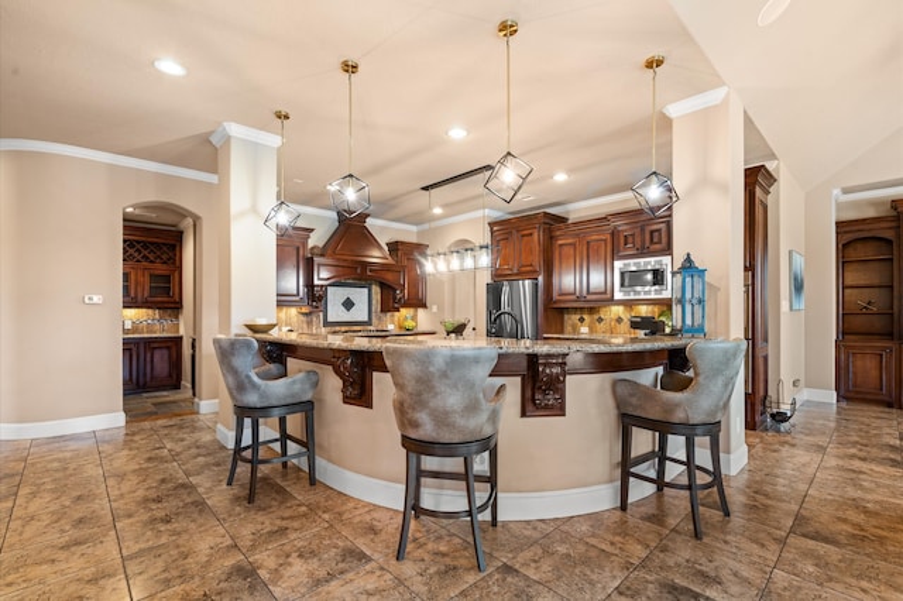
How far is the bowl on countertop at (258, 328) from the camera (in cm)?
370.9
